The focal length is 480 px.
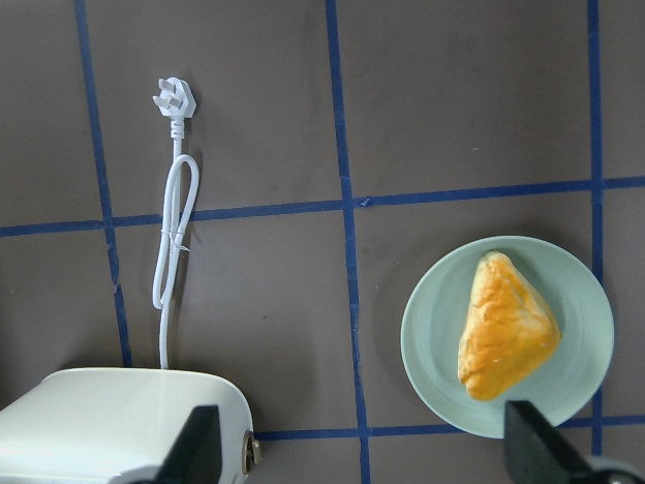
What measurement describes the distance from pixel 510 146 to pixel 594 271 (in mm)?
147

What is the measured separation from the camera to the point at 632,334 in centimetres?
46.5

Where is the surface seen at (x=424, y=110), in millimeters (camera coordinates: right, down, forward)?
(96, -124, 447)

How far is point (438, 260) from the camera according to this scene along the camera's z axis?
0.468m

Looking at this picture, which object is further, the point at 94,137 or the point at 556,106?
the point at 94,137

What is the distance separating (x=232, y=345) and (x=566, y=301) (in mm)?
334

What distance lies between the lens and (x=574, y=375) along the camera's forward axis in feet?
1.513

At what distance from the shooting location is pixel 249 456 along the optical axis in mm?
463

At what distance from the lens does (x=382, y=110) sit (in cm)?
45.0

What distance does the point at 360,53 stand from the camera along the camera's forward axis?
44.4cm

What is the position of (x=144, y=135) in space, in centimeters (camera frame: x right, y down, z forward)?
(-17.6, -10.4, 47.1)

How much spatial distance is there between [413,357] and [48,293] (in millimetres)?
385

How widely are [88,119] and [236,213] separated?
173mm

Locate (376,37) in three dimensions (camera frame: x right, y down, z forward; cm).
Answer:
(5.0, -18.9, 44.0)

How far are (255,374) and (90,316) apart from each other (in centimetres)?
18.5

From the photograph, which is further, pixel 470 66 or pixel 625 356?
pixel 625 356

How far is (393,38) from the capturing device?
0.439 m

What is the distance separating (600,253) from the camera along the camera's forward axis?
1.494ft

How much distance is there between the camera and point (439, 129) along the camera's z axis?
44.9 cm

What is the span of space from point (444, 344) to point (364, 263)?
0.114 m

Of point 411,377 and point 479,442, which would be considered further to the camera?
point 479,442
